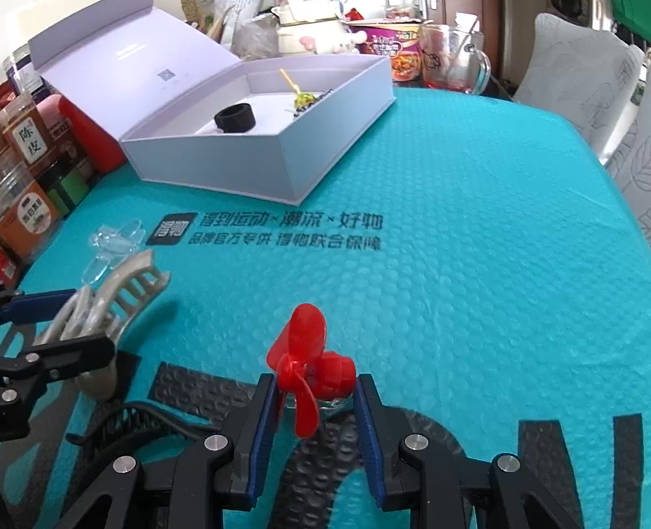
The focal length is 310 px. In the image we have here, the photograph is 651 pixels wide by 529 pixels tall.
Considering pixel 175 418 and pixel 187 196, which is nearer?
pixel 175 418

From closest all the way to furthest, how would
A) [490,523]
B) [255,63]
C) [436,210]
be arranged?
[490,523], [436,210], [255,63]

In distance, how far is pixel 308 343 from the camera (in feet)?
0.350

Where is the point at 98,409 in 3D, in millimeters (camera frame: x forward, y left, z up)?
(132, 134, -81)

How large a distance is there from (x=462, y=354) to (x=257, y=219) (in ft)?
0.526

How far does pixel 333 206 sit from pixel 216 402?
147 mm

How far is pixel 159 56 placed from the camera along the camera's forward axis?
30.9 cm

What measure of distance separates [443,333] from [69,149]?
0.524 meters

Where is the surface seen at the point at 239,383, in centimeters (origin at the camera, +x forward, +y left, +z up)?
(13.7, 4.2, -5.6)

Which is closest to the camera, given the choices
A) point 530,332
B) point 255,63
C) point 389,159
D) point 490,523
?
point 490,523

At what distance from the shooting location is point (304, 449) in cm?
11.3

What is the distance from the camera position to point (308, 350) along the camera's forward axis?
0.106 meters

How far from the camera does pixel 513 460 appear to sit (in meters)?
0.059

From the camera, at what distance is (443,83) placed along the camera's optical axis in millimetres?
336

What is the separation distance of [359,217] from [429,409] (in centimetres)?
12.8

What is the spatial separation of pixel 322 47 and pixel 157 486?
43.5 centimetres

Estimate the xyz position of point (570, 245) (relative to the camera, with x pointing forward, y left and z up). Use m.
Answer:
(0.163, -0.166, 0.019)

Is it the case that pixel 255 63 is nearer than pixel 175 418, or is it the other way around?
pixel 175 418

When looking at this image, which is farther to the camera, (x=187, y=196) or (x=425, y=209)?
(x=187, y=196)

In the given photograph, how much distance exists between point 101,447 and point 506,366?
0.206 meters

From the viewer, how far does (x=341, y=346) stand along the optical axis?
14.4 centimetres

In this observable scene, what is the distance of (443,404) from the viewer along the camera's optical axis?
4.66 inches

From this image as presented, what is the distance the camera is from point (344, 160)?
0.836ft
